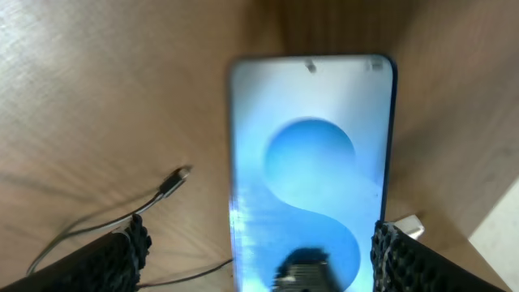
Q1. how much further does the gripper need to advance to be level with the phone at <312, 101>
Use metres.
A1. 0.037 metres more.

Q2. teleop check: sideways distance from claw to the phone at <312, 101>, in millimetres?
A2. 22 millimetres to the right to line up with the phone at <312, 101>.

